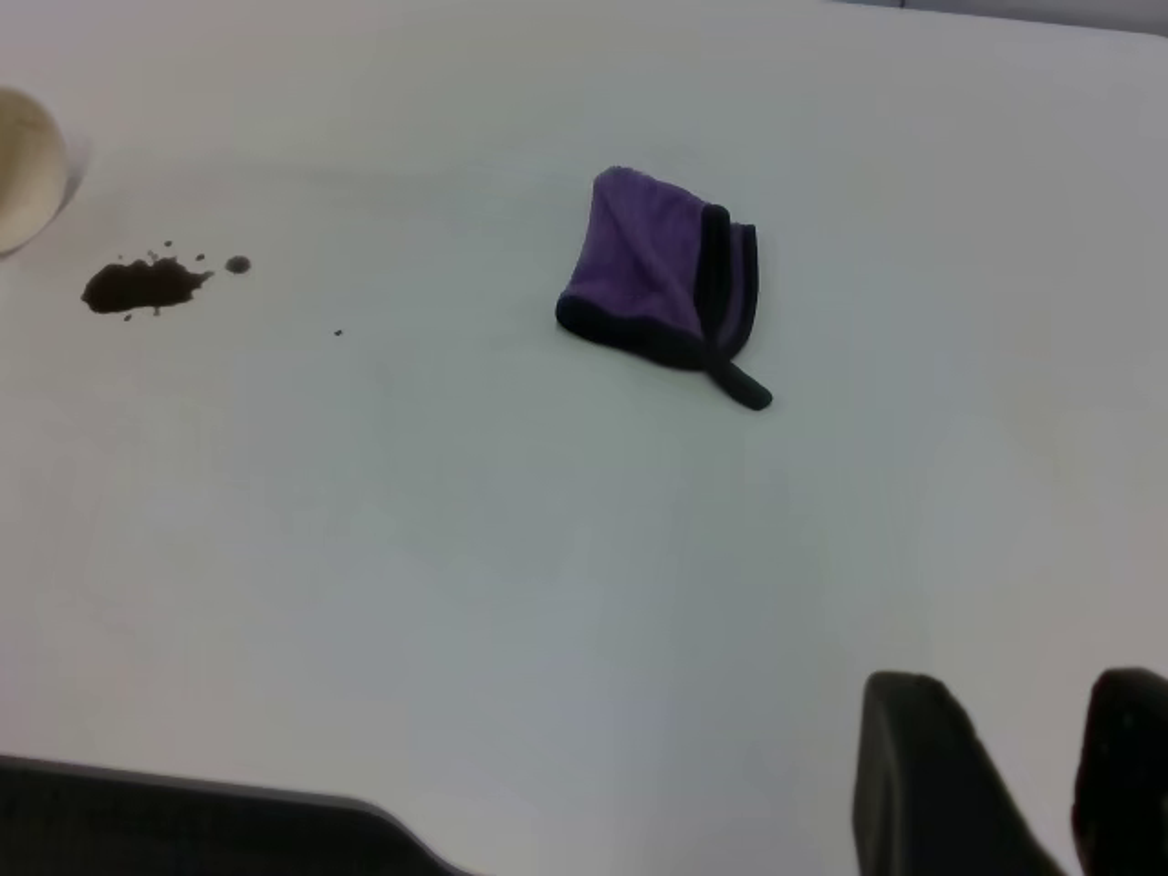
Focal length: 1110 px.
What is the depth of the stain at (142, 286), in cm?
59.8
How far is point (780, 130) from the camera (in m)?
0.688
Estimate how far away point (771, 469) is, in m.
0.557
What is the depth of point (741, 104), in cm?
70.0
